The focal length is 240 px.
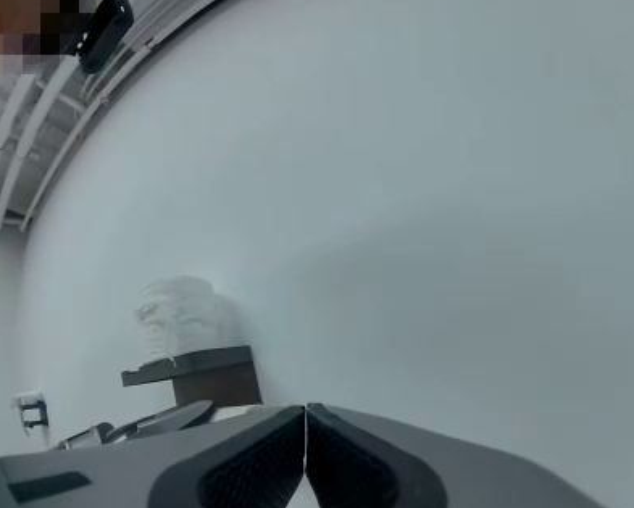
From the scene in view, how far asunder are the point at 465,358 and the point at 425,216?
15.6 centimetres

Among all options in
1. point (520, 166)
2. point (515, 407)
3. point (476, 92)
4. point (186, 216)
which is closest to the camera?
point (515, 407)

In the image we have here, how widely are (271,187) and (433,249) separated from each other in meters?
0.234

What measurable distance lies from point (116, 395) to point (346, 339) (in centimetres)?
51.2

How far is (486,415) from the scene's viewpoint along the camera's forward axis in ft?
0.600

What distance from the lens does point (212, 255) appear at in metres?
0.359

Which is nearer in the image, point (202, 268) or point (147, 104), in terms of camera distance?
point (202, 268)

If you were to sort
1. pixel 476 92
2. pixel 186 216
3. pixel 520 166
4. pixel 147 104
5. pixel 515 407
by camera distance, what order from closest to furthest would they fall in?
pixel 515 407 → pixel 520 166 → pixel 476 92 → pixel 186 216 → pixel 147 104

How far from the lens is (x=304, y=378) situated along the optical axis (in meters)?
0.257

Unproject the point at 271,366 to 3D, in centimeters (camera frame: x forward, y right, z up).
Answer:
(27.5, -5.5, -13.8)

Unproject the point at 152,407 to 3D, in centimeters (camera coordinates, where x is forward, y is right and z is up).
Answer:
(32.6, -29.2, -26.5)

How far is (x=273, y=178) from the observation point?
35.6 cm

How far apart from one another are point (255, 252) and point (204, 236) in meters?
0.115

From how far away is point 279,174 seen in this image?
35.3 cm

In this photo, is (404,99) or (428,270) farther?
(404,99)

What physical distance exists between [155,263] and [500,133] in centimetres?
58.5

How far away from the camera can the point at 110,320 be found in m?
0.434

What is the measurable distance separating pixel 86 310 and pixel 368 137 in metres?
0.782

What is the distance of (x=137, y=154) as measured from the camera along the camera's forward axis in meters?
0.590

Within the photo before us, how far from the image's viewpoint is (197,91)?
555 millimetres

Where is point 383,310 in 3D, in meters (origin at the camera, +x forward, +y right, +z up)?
(0.250, 0.071, -0.059)

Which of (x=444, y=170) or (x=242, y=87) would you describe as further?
(x=242, y=87)

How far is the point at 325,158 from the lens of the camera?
0.333m
